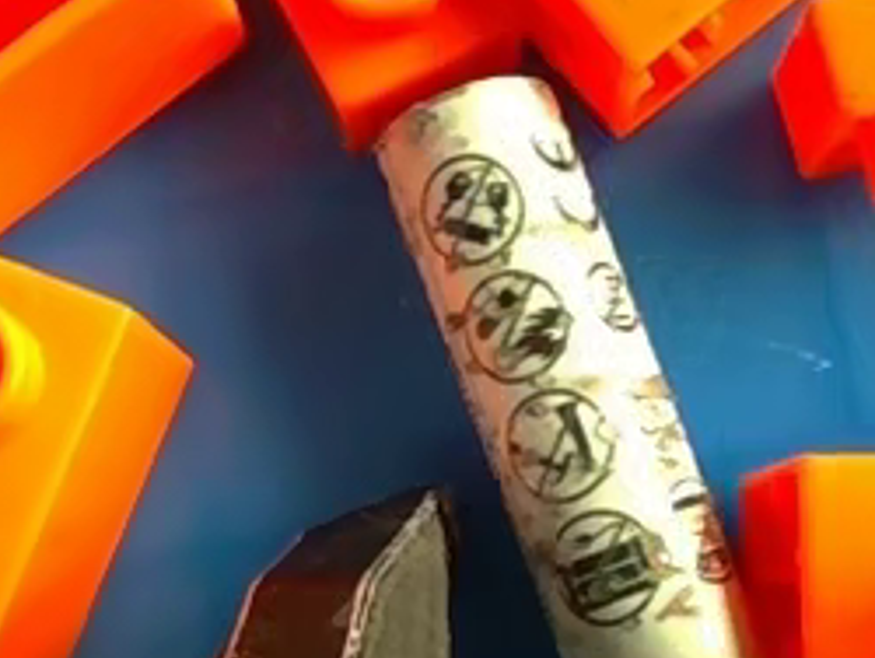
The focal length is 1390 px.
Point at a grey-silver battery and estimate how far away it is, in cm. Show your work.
Position in the image: (558, 411)
Opposite edges: (484, 445), (661, 379)
Size in pixels = sqrt((661 - 484)^2 + (445 - 379)^2) = 189 px
Real size ≈ 1.3 cm
Depth = focal length * real size / size in pixels = 1390 * 1.3 / 189 = 9.6 cm
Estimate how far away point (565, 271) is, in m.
0.096
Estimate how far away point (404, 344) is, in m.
0.106
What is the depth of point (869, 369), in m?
0.109
